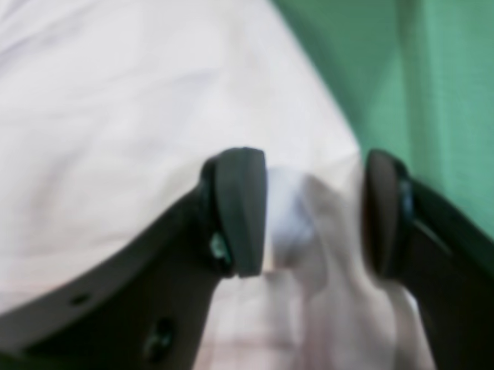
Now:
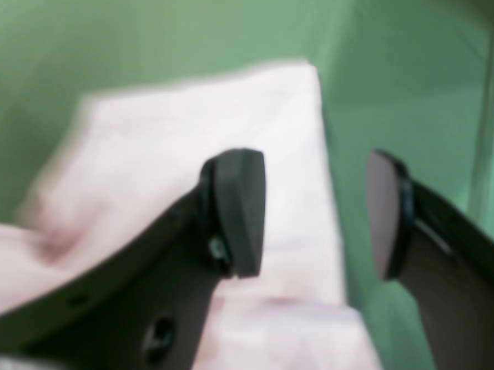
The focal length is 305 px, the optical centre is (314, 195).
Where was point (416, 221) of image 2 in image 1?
on the gripper
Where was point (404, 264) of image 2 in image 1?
on the gripper
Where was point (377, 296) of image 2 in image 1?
[289, 257]
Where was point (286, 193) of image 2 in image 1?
[132, 142]
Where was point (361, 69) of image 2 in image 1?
out of view
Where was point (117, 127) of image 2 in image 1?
out of view
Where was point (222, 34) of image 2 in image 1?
out of view
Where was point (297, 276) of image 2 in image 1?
hidden
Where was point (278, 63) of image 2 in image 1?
out of view
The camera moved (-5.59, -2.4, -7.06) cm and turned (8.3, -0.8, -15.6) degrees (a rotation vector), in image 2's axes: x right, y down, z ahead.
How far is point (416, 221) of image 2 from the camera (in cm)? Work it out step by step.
Match in image 1: it moves with the camera, so can't triangulate
Depth by eye ≈ 8.2 cm
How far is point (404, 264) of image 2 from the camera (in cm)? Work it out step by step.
Match in image 1: it moves with the camera, so can't triangulate
Depth by eye ≈ 9.1 cm
